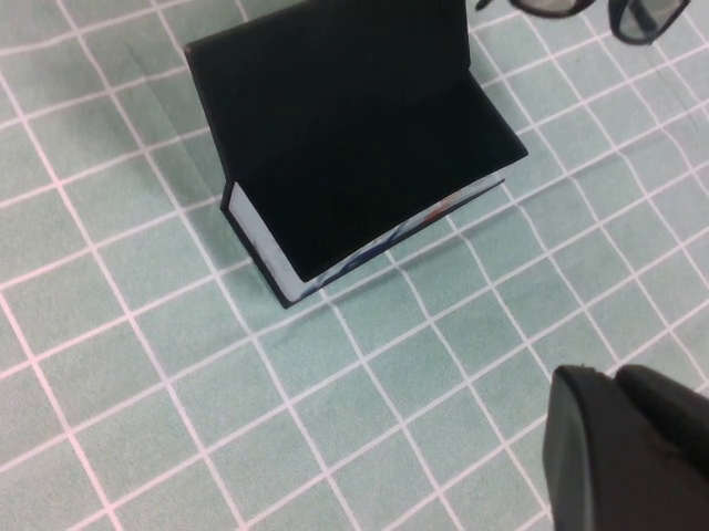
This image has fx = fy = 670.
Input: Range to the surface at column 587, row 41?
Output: 46.5 cm
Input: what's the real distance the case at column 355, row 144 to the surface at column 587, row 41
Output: 22.5 cm
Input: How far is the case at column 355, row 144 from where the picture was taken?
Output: 33.9 cm
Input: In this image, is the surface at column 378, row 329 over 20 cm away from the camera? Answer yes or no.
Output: Yes
